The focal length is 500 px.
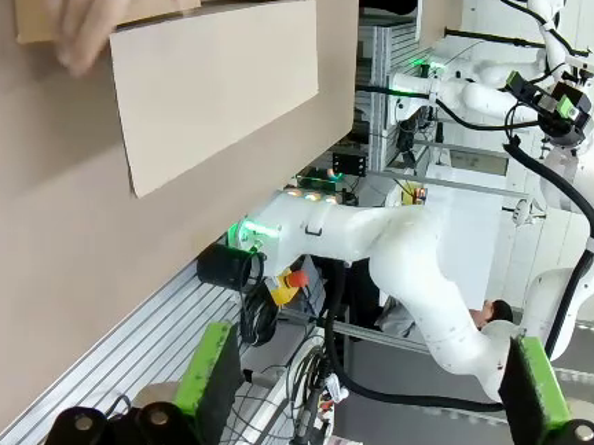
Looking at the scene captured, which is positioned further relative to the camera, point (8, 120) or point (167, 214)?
point (167, 214)

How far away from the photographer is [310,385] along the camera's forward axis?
128.3 centimetres

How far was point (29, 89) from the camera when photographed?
364 mm

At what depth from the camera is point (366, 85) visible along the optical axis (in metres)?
1.848

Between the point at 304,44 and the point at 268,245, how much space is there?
1.688 ft

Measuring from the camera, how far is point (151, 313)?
0.810 m

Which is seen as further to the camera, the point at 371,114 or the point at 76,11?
the point at 371,114

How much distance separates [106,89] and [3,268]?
193 millimetres

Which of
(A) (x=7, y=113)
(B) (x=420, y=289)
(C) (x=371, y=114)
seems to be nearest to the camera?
(A) (x=7, y=113)

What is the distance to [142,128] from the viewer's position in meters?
0.351

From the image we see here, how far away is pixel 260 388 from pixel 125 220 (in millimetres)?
736

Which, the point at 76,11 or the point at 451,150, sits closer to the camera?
the point at 76,11

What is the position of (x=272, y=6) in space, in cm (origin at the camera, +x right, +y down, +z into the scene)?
(-2.8, -22.5, 48.6)

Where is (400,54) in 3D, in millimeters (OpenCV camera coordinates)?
(425, -703, 1969)

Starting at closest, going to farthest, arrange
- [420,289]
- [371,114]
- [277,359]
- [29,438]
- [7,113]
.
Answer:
[7,113], [29,438], [420,289], [277,359], [371,114]

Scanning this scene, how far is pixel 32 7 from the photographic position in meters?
0.317

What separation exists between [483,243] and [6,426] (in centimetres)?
202.4

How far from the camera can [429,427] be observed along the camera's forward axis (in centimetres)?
290.2

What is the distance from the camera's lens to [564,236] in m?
3.152

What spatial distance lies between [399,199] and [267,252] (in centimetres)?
124.1

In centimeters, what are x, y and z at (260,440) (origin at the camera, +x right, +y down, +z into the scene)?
(-8.8, 48.9, 105.0)

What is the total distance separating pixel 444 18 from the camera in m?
2.018

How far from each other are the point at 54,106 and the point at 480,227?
76.99 inches
